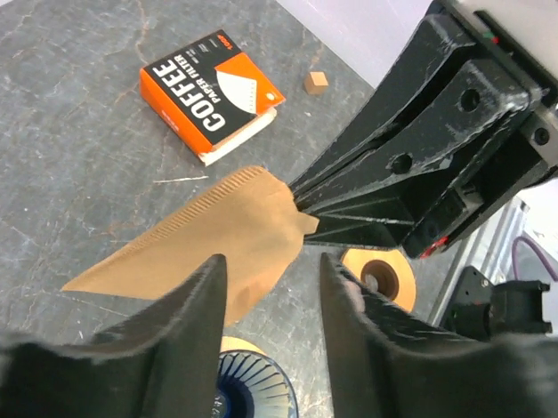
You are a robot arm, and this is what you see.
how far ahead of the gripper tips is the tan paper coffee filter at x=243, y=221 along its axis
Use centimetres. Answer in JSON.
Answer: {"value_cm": 1.8}
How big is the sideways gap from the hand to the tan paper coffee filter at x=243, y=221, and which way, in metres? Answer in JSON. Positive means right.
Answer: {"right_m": -0.012}
